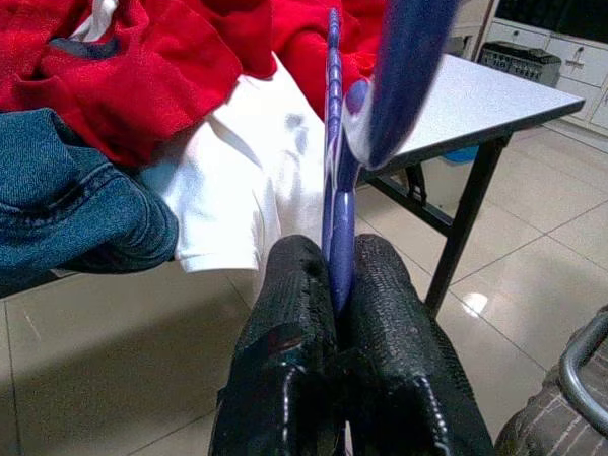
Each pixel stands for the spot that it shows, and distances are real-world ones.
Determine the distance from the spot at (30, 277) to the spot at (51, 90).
9.4 cm
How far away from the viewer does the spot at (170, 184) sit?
24.4 cm
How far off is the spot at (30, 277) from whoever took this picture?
17.9 cm
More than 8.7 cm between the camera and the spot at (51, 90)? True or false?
True
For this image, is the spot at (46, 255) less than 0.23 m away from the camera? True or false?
True
